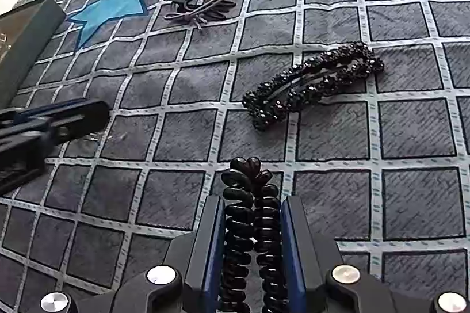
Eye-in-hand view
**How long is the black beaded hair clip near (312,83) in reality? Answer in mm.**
80 mm

